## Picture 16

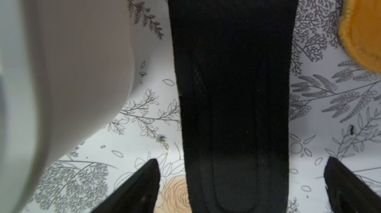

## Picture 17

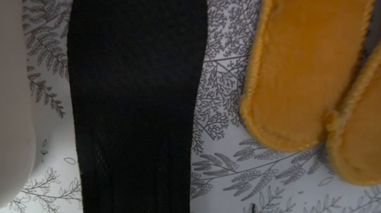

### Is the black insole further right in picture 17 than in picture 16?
No

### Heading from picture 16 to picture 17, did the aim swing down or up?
Up

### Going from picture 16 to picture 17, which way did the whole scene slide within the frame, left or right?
Left

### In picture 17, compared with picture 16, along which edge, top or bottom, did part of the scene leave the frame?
Bottom

